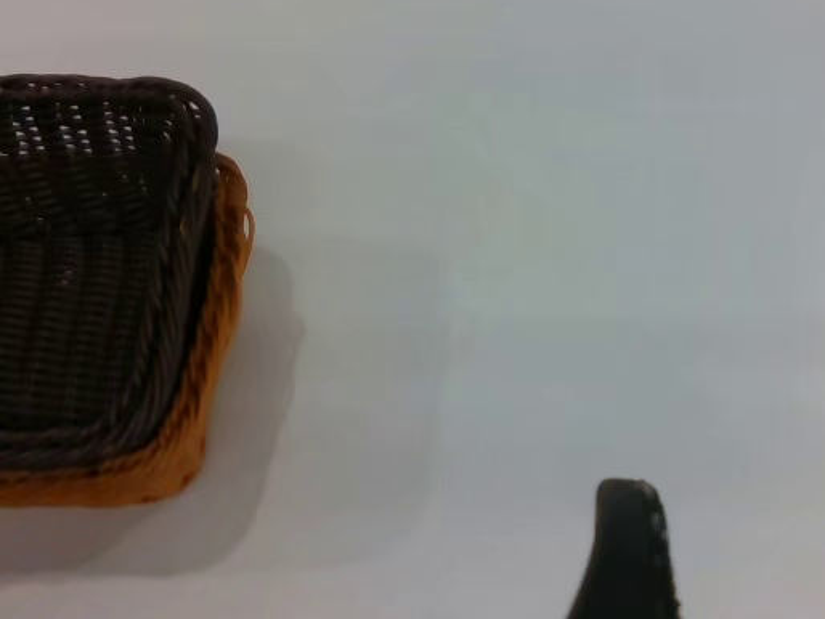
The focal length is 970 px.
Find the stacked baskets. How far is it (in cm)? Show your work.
Position in the image: (113, 305)
Endpoints: (127, 79), (127, 504)
Size in the image = 504 − 79 = 425 px
Actual size ≈ 22.7 cm
Distance from the camera = focal length × actual size ÷ size in the image = 970 × 22.7 ÷ 425 = 51.8 cm
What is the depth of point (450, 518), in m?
0.494
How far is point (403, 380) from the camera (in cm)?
53.7
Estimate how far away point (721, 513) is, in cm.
49.2
